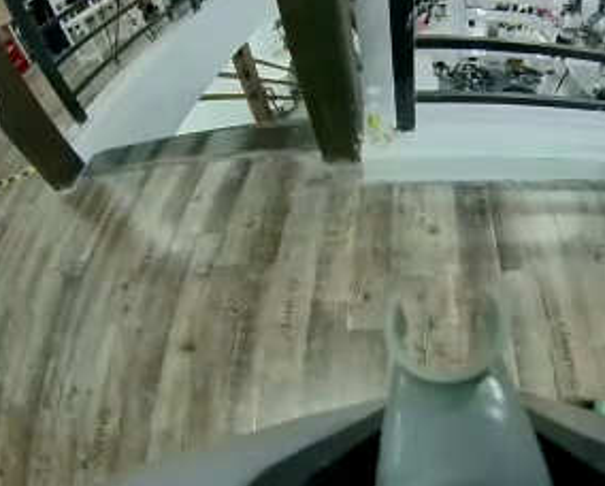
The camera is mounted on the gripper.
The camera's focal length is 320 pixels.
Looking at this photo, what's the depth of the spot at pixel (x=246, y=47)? 315.8 cm.
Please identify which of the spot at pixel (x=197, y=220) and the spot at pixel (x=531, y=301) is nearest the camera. The spot at pixel (x=531, y=301).
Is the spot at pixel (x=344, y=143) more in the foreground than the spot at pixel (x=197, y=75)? Yep.
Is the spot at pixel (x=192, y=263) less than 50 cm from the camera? Nope.
